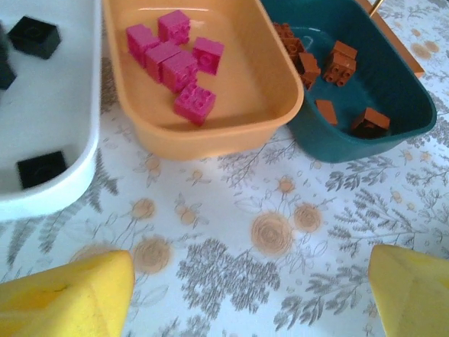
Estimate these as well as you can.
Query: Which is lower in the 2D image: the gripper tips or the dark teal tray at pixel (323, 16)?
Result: the gripper tips
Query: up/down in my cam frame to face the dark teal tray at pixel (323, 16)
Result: up
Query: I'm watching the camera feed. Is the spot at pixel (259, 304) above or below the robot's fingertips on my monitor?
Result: below
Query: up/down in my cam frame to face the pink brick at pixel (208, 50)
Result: up
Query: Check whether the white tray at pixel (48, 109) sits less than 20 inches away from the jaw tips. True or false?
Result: true
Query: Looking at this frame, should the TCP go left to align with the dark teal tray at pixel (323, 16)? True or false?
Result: false
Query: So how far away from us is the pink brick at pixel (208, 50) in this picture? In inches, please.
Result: 12.5 inches
